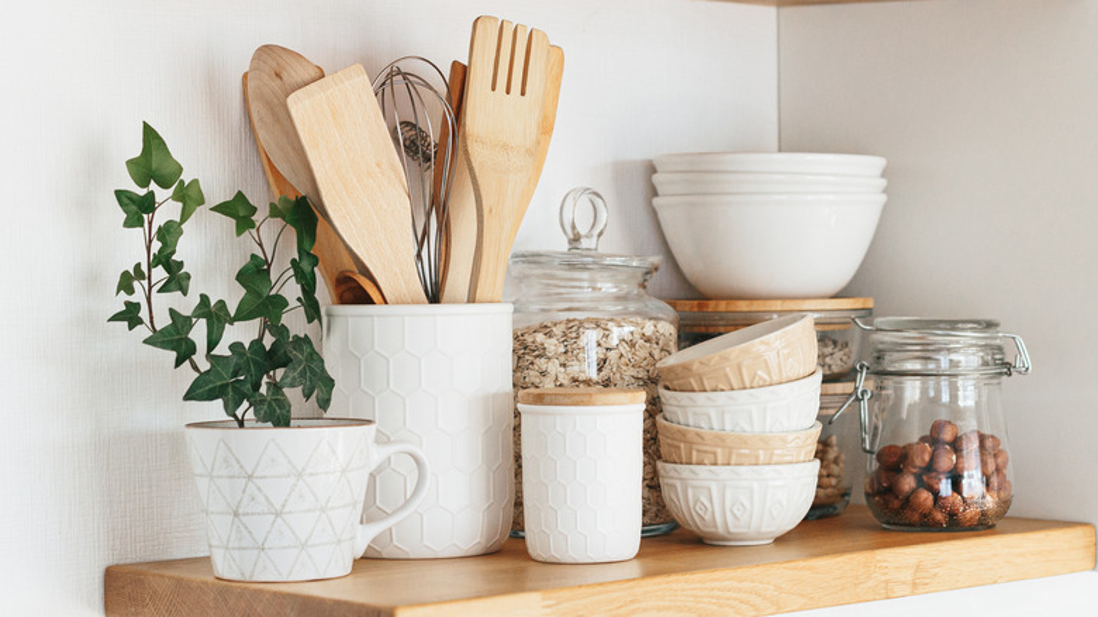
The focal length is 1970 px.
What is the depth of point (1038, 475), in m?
1.26
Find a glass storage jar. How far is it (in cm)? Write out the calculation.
Pixel: (591, 333)
Edges: (566, 195), (645, 533)
Size in pixels = sqrt((645 - 566)**2 + (533 - 195)**2) = 347 px
Real size ~ 21.2 cm
Distance from the camera = focal length * real size / size in pixels = 1970 * 21.2 / 347 = 120.4 cm
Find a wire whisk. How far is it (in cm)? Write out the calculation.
Pixel: (421, 155)
Edges: (410, 57), (438, 299)
Size in pixels = sqrt((438 - 410)**2 + (299 - 57)**2) = 244 px
Real size ~ 15.0 cm
Distance from the camera = focal length * real size / size in pixels = 1970 * 15.0 / 244 = 121.1 cm
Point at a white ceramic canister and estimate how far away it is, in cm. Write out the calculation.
Pixel: (434, 414)
Edges: (406, 307), (465, 555)
Size in pixels = sqrt((465 - 406)**2 + (555 - 307)**2) = 255 px
Real size ~ 14.6 cm
Distance from the camera = focal length * real size / size in pixels = 1970 * 14.6 / 255 = 112.8 cm
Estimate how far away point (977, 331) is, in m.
1.22
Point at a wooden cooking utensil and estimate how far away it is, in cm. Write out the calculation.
Pixel: (501, 137)
Edges: (490, 300), (507, 21)
Size in pixels = sqrt((507 - 490)**2 + (300 - 21)**2) = 280 px
Real size ~ 16.5 cm
Distance from the camera = focal length * real size / size in pixels = 1970 * 16.5 / 280 = 116.1 cm
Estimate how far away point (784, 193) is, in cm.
126.8
